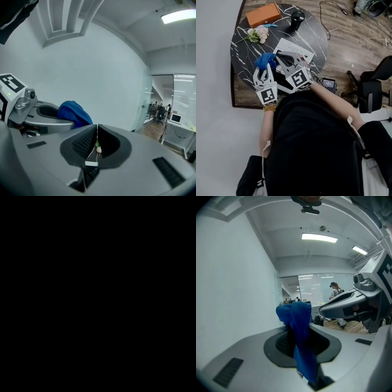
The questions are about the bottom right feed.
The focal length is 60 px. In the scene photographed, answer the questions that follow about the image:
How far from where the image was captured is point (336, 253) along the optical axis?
96.39 inches

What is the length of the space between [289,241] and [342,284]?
12.178ft

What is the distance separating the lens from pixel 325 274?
291.4 cm

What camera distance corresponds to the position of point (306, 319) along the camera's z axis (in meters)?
0.082

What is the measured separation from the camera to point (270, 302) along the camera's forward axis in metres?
1.587

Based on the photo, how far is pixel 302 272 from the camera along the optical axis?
2896 mm

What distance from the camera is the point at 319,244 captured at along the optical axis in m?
2.083

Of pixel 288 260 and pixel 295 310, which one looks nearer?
pixel 295 310

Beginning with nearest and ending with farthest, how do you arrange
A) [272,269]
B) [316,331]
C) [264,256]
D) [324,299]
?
1. [316,331]
2. [264,256]
3. [272,269]
4. [324,299]

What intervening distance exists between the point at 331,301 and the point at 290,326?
0.122m

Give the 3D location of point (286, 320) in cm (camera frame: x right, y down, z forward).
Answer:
(-1.3, 4.6, 9.4)

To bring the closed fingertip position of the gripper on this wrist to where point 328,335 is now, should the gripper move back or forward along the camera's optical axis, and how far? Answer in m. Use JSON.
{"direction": "back", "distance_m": 0.053}

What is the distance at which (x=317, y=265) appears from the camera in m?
2.871

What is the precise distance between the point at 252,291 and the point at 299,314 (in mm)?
1124

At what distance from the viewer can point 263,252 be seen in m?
1.354

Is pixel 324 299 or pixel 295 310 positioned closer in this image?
pixel 295 310

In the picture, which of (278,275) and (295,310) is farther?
(278,275)

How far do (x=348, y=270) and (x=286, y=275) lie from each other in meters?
4.213

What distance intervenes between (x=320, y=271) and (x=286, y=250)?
2083 millimetres

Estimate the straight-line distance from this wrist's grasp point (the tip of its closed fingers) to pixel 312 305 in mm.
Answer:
2711

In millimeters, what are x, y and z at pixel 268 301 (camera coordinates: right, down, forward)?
(-688, 206, 1478)

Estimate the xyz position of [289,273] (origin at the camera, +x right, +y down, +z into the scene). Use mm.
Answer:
(-257, -1037, 2897)

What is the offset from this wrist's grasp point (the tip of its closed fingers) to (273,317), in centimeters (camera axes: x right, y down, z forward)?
(-62.9, 65.5, 151.6)

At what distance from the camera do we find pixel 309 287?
114.58 inches

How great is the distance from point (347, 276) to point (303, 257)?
10.340 ft

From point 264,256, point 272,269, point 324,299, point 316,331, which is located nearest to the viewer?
point 316,331

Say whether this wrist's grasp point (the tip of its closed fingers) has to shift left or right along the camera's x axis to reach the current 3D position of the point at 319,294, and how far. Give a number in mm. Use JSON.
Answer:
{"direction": "right", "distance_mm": 1337}
